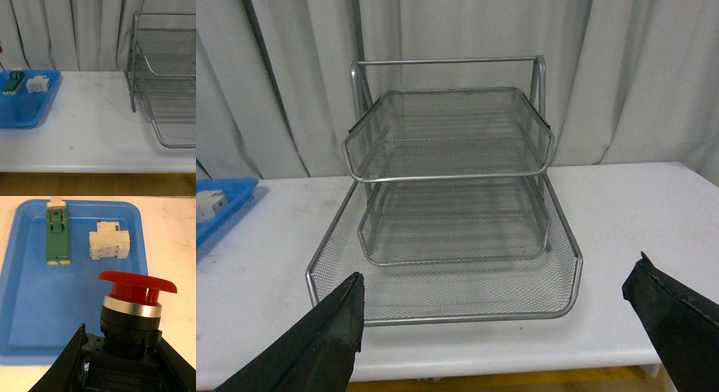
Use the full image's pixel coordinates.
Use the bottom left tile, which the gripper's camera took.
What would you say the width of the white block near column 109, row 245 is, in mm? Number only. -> 77
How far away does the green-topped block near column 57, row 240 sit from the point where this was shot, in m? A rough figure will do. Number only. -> 0.33
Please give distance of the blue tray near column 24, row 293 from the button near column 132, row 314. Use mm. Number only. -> 290
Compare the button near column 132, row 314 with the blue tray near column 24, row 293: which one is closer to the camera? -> button
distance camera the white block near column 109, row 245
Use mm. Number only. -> 327
